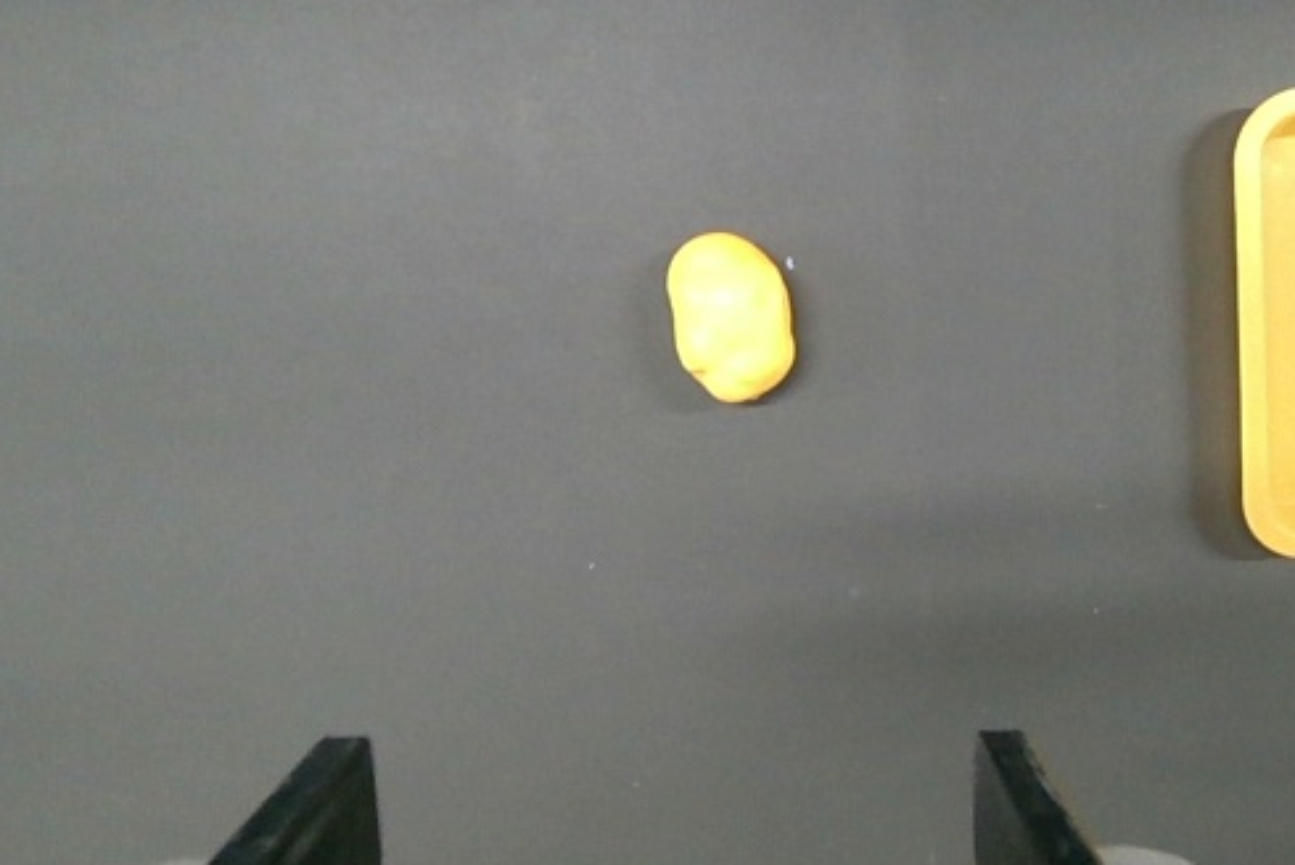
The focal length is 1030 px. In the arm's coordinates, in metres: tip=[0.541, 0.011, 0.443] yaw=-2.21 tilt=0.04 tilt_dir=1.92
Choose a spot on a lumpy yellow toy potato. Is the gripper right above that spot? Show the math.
Lumpy yellow toy potato: pixel (730, 308)
Where the gripper would land: (744, 424)
Offset right in the picture ≈ -0.005 m
Offset up in the picture ≈ 0.070 m
Picture right, in the arm's axes = (cos(yaw), sin(yaw)) = (cos(-2.21), sin(-2.21)) = (-0.597, -0.803)
Picture up, in the arm's axes = (-sin(yaw), cos(yaw)) = (0.803, -0.597)
Move = offset right * picture right + offset up * picture up = -0.005 * (-0.597, -0.803) + 0.070 * (0.803, -0.597) = (0.059, -0.038) m
Goal = tip + move = (0.541, 0.011) + (0.059, -0.038) = (0.600, -0.027) m
Length of the move = sqrt(0.059^2 + (-0.038)^2) = 0.070 m
Lined up (within 0.02 m)? 0.070 >= 0.02, so no
